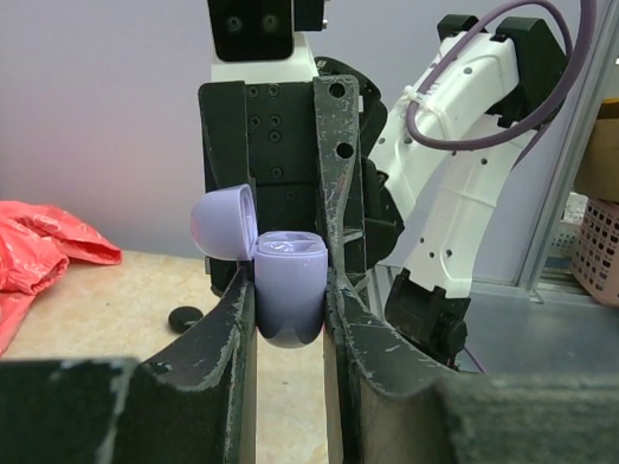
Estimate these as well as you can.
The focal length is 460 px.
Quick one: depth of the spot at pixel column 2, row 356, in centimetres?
approximately 54.2 cm
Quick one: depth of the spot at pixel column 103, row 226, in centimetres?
approximately 86.2 cm
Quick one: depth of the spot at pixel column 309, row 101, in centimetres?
approximately 22.2 cm
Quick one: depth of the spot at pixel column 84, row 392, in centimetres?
approximately 3.3 cm
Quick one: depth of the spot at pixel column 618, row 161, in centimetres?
approximately 73.0 cm
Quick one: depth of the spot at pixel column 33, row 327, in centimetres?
approximately 59.8 cm
